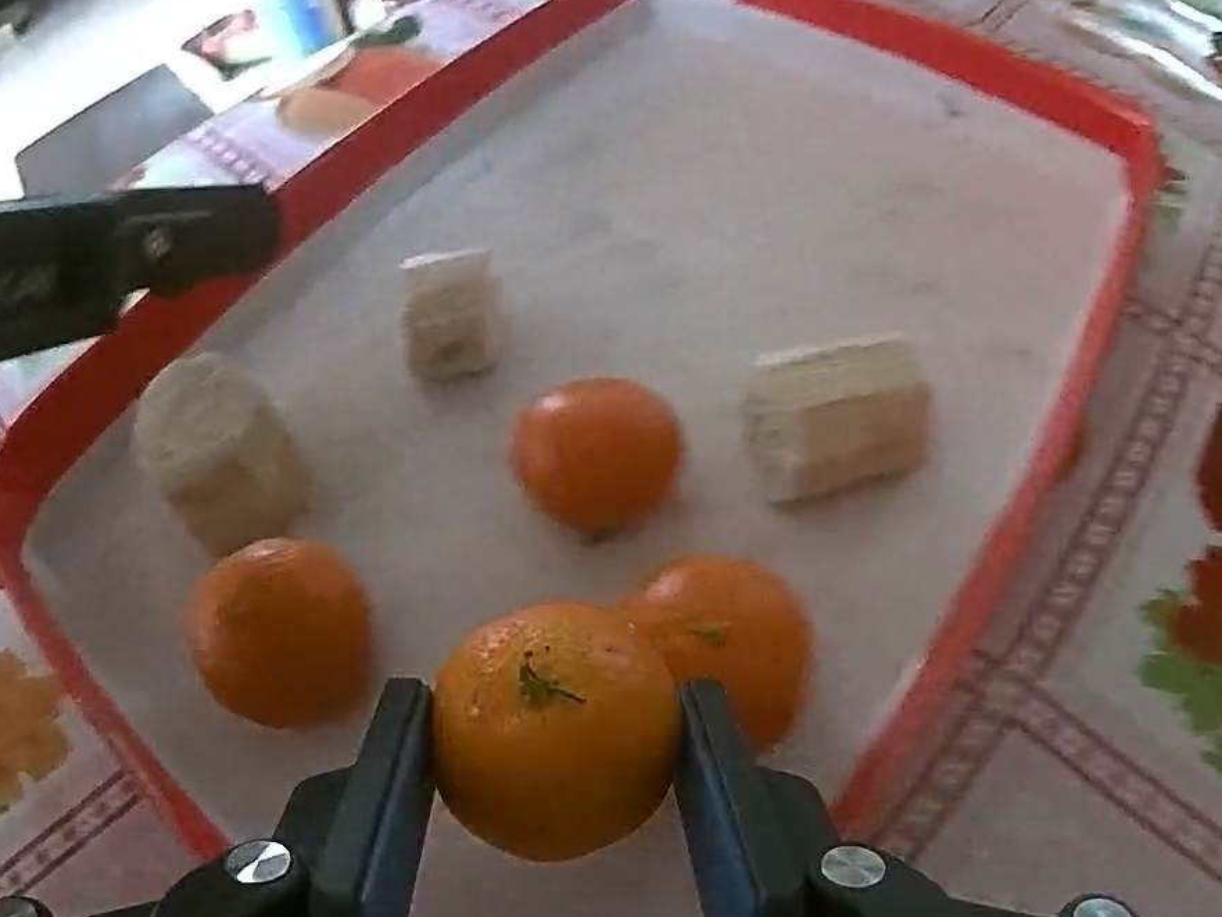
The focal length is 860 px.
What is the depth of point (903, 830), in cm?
13.8
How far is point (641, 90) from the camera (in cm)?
26.8
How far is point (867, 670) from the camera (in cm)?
15.3
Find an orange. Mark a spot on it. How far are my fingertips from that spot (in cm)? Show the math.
Where the fingertips would meet: at (549, 719), depth ≈ 12.9 cm
Orange: at (552, 708), depth ≈ 10.2 cm
Forward = object depth - fingertip depth = 10.2 - 12.9 = -2.7 cm
Right of the fingertips ≈ 0.0 cm
Down from the fingertips ≈ -0.9 cm
Total distance = sqrt(forward^2 + right^2 + down^2) = sqrt((-2.7)^2 + 0.0^2 + (-0.9)^2) = 2.8 cm
